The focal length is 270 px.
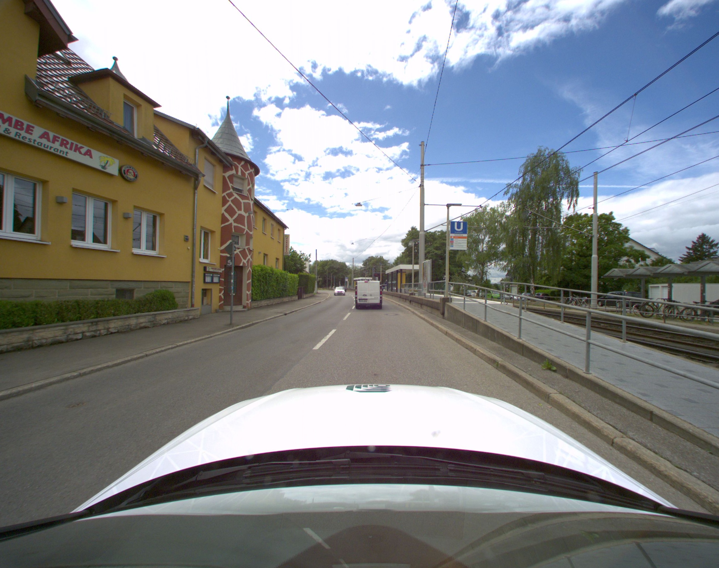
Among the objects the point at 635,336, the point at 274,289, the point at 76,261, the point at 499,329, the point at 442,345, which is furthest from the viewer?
the point at 274,289

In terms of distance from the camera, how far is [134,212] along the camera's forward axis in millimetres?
9289

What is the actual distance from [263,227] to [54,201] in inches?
740

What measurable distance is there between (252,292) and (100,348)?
33.1 feet

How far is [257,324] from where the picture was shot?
11.1 metres

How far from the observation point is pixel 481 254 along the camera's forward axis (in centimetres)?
3857

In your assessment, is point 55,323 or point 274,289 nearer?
point 55,323

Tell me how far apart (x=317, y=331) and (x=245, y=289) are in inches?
313

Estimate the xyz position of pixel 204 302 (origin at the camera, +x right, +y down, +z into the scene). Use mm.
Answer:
(-7736, 985, 12989)

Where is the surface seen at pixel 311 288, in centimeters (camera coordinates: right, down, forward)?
(-710, 72, 3605)

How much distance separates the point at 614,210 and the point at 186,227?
162 ft

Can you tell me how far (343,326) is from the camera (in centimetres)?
1029

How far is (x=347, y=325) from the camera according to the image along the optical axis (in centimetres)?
1059

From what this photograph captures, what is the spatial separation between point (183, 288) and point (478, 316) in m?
11.4

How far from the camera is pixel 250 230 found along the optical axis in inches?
603

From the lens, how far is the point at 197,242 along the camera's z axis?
1188cm

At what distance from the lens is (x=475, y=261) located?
40192 millimetres

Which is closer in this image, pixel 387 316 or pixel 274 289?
pixel 387 316

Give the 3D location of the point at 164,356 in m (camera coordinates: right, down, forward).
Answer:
(-4.40, 1.62, 5.92)

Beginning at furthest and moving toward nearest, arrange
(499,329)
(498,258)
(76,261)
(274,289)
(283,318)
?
(498,258)
(274,289)
(283,318)
(76,261)
(499,329)

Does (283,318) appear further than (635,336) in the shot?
Yes

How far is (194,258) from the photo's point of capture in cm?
1149

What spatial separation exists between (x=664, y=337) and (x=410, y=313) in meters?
9.92
